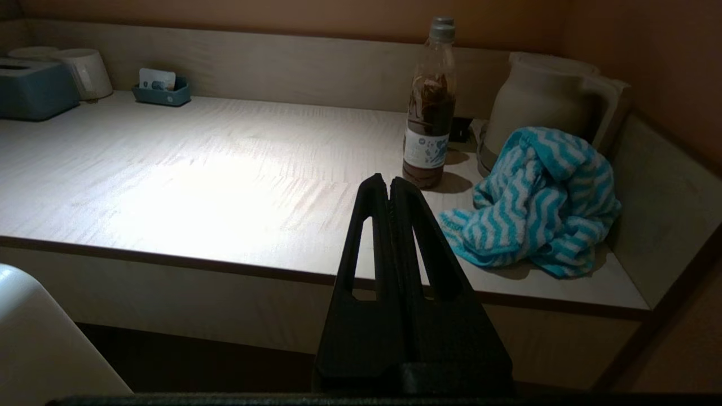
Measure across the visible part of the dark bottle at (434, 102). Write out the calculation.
Real size: about 6.3 cm
Edges: (410, 99), (454, 105)
Size in the image = sqrt((454 - 410)^2 + (105 - 99)^2) = 44 px
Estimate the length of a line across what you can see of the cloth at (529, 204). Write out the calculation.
Real size: about 16.6 cm
Edges: (492, 171), (593, 262)
Size in the image = sqrt((593 - 492)^2 + (262 - 171)^2) = 136 px
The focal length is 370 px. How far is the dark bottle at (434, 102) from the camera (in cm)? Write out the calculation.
Depth = focal length * real size / size in the image = 370 * 6.3 / 44 = 53.0 cm
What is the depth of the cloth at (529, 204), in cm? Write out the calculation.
Depth = focal length * real size / size in the image = 370 * 16.6 / 136 = 45.2 cm
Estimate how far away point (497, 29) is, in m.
0.744
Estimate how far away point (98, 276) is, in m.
0.475
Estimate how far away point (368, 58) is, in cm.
78.9
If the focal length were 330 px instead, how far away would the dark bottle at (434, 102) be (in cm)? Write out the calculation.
Depth = focal length * real size / size in the image = 330 * 6.3 / 44 = 47.2 cm
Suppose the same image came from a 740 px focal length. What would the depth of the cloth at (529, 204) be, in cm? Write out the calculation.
Depth = focal length * real size / size in the image = 740 * 16.6 / 136 = 90.3 cm
